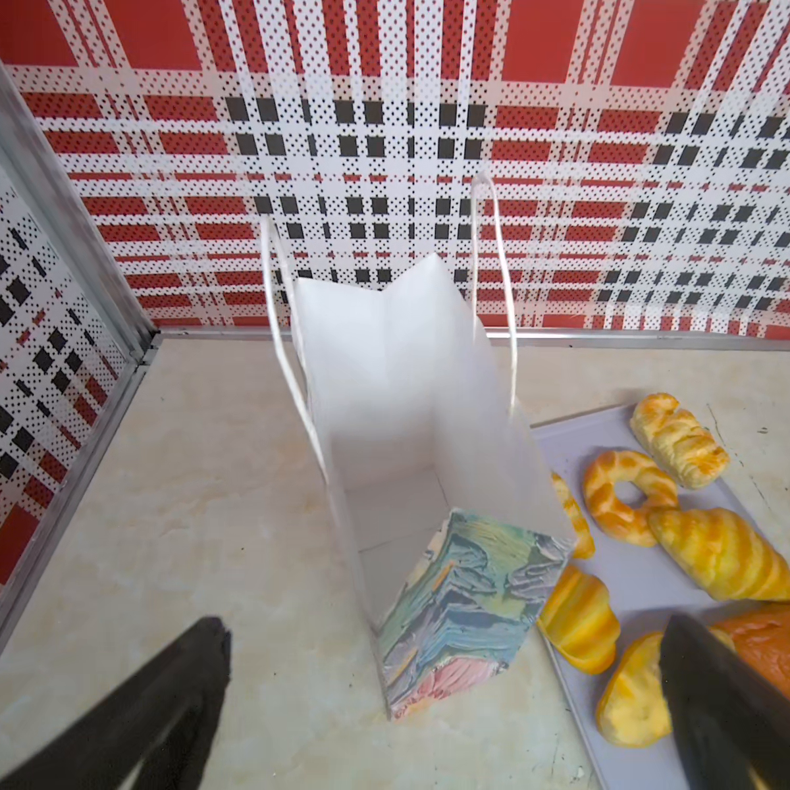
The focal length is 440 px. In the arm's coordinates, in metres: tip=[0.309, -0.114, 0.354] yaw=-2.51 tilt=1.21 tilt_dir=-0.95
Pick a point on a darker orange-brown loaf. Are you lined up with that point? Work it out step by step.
Darker orange-brown loaf: pixel (787, 640)
Where the gripper would land if lowered straight down: (424, 780)
Offset right in the image ≈ 0.310 m
Offset up in the image ≈ 0.082 m
Image right, in the arm's axes = (cos(yaw), sin(yaw)) = (cos(-2.51), sin(-2.51)) = (-0.807, -0.590)
Image up, in the arm's axes = (-sin(yaw), cos(yaw)) = (0.590, -0.807)
Move = offset right × image right + offset up × image up = 0.310 × (-0.807, -0.590) + 0.082 × (0.590, -0.807) = (-0.202, -0.249) m
Target = tip + move = (0.309, -0.114) + (-0.202, -0.249) = (0.107, -0.363) m
Distance to move = √((-0.202)² + (-0.249)²) = 0.321 m
Lined up (within 0.02 m)? 0.321 ≥ 0.02, so no
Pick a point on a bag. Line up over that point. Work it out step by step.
Bag: pixel (454, 530)
Where the gripper would land if lowered straight down: (424, 780)
Offset right in the image ≈ 0.010 m
Offset up in the image ≈ 0.067 m
Image right, in the arm's axes = (cos(yaw), sin(yaw)) = (cos(-2.51), sin(-2.51)) = (-0.807, -0.590)
Image up, in the arm's axes = (-sin(yaw), cos(yaw)) = (0.590, -0.807)
Move = offset right × image right + offset up × image up = 0.010 × (-0.807, -0.590) + 0.067 × (0.590, -0.807) = (0.031, -0.060) m
Target = tip + move = (0.309, -0.114) + (0.031, -0.060) = (0.340, -0.174) m
Distance to move = √(0.031² + (-0.060)²) = 0.068 m
Lined up to begin with (within 0.02 m)? 0.068 ≥ 0.02, so no
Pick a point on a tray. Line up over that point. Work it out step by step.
Tray: pixel (652, 588)
Where the gripper would land if lowered straight down: (424, 780)
Offset right in the image ≈ 0.224 m
Offset up in the image ≈ 0.136 m
Image right, in the arm's axes = (cos(yaw), sin(yaw)) = (cos(-2.51), sin(-2.51)) = (-0.807, -0.590)
Image up, in the arm's axes = (-sin(yaw), cos(yaw)) = (0.590, -0.807)
Move = offset right × image right + offset up × image up = 0.224 × (-0.807, -0.590) + 0.136 × (0.590, -0.807) = (-0.101, -0.242) m
Target = tip + move = (0.309, -0.114) + (-0.101, -0.242) = (0.208, -0.356) m
Distance to move = √((-0.101)² + (-0.242)²) = 0.262 m
Lined up to begin with (within 0.02 m)? 0.262 ≥ 0.02, so no
